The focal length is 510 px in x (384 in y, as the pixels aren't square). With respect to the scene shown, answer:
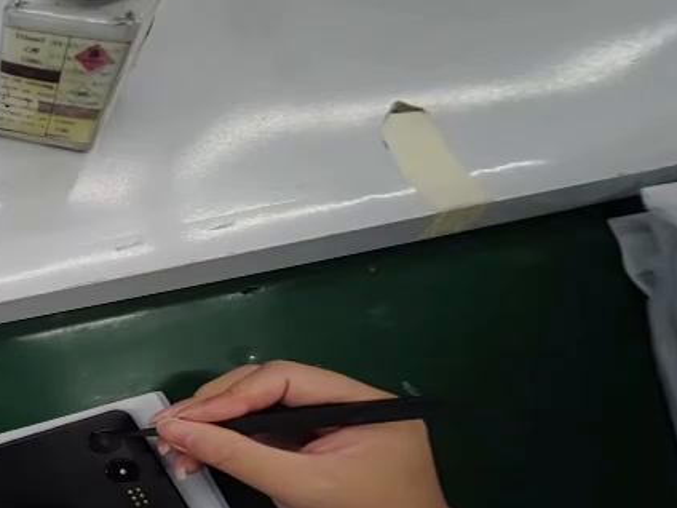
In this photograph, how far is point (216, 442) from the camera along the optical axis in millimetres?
221

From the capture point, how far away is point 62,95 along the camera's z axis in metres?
0.23

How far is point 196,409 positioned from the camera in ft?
0.75

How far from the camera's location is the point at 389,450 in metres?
0.24

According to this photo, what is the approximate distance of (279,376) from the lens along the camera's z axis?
237 millimetres

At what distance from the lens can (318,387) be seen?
0.783 feet

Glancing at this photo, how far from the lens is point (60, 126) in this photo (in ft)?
0.82

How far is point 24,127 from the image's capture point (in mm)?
247
